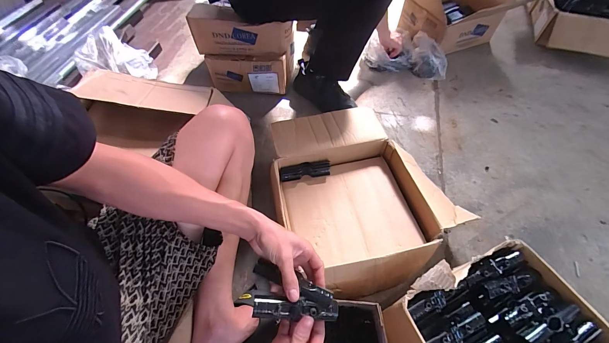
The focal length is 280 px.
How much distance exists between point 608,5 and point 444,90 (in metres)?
0.707

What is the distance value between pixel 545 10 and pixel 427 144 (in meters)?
0.938

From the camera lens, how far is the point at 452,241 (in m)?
0.721

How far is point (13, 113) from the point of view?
0.767 ft

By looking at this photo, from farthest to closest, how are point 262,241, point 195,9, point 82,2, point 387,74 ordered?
1. point 82,2
2. point 387,74
3. point 195,9
4. point 262,241

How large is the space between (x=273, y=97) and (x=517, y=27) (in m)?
1.209

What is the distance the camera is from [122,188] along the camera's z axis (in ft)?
1.211

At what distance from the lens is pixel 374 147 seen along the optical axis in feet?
2.470

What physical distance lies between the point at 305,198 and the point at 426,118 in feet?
1.850

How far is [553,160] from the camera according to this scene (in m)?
0.865

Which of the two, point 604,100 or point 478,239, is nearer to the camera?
point 478,239

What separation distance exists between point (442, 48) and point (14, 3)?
1841 mm

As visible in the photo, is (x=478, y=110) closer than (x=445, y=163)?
No

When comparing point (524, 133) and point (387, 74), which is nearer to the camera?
point (524, 133)

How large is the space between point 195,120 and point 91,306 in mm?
303

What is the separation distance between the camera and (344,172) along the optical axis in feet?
2.480

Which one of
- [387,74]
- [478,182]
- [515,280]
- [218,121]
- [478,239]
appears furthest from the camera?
[387,74]

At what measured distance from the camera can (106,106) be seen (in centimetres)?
58.5

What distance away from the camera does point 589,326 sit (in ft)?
1.647

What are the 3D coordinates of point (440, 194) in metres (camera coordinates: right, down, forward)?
(0.351, 0.060, 0.718)

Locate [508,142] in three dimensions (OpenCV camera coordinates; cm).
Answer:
(66.2, -9.5, 90.4)

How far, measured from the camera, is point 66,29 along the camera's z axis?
1.158 meters

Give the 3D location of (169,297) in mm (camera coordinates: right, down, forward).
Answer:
(-222, 207, 459)
